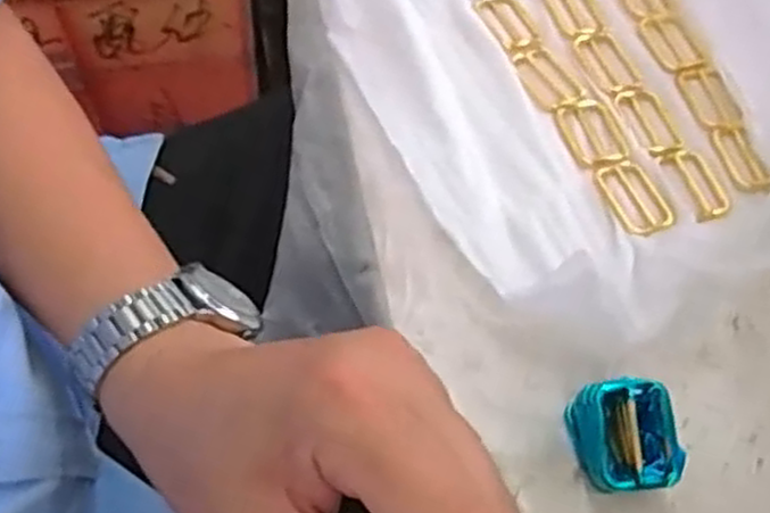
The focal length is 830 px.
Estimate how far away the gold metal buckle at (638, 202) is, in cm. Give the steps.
Edge pixels: (605, 159), (655, 233)
True size ≈ 4.7 cm
Size in pixels = √((655 - 605)² + (233 - 159)²) = 89 px
Depth = focal length × true size / size in pixels = 830 × 4.7 / 89 = 43.8 cm
